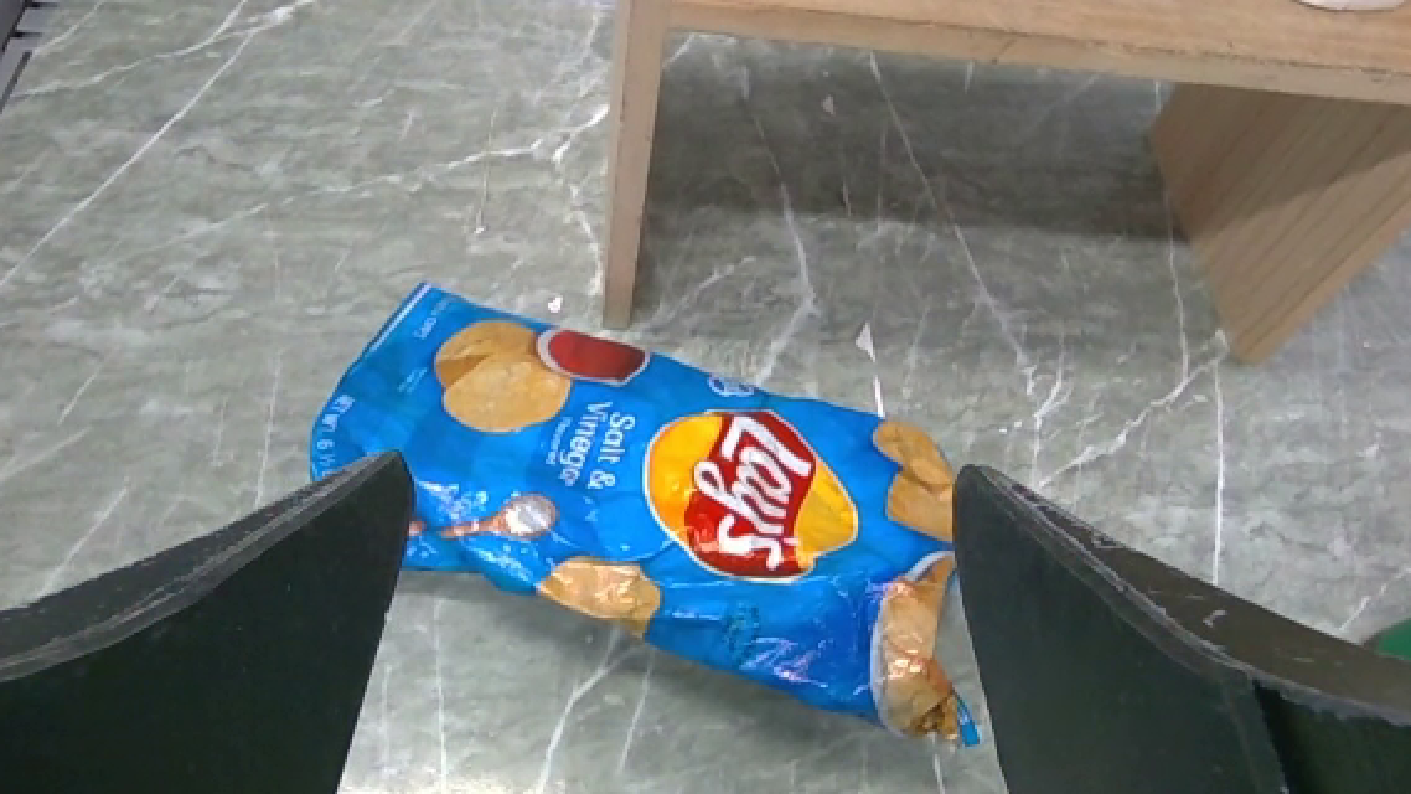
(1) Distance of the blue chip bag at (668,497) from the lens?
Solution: About 41.4 centimetres.
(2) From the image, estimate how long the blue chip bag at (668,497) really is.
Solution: About 27.6 centimetres.
